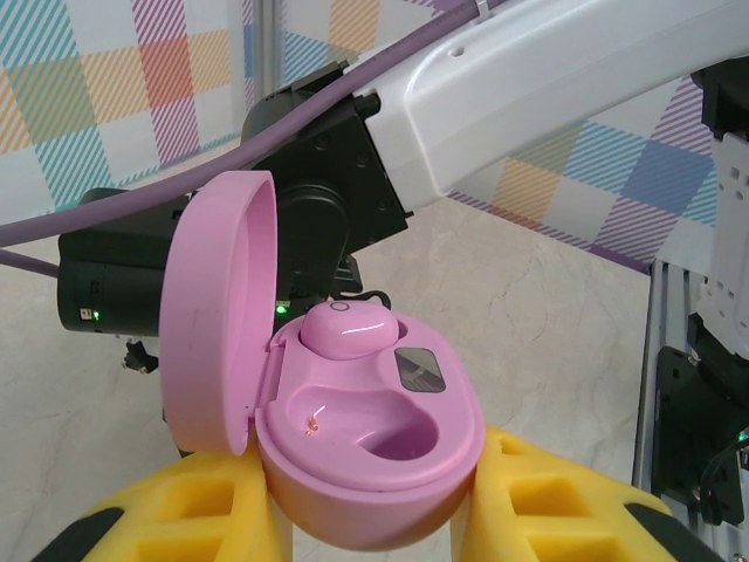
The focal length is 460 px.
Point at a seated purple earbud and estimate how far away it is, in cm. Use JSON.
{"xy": [345, 330], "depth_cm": 9.4}
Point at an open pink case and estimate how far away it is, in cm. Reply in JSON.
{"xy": [375, 439], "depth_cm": 7.9}
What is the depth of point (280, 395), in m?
0.082
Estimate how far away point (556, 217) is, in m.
0.747
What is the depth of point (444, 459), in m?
0.070
